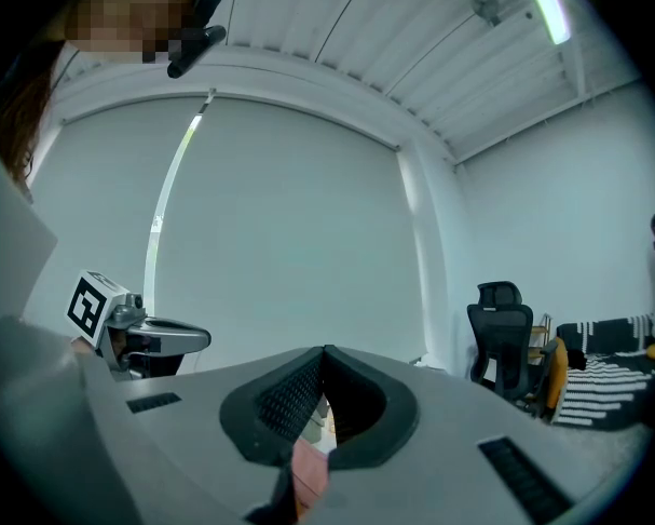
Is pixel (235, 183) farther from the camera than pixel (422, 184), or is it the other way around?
Pixel (422, 184).

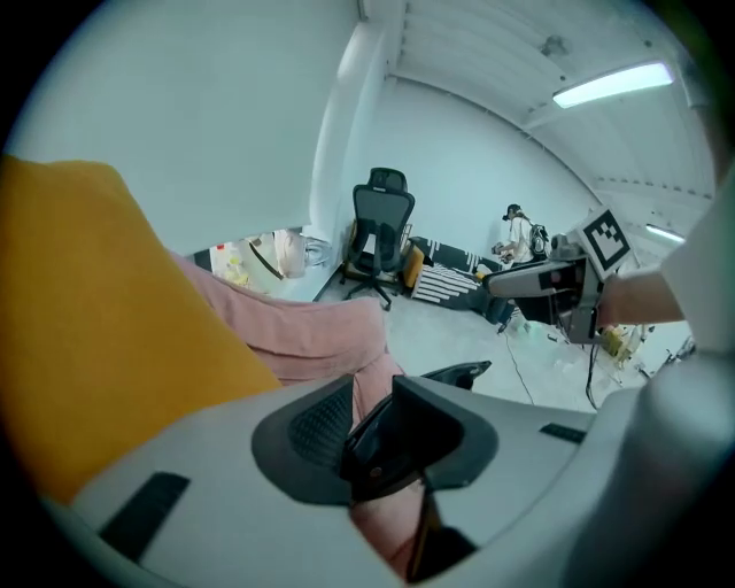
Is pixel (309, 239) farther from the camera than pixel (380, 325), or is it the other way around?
Pixel (309, 239).

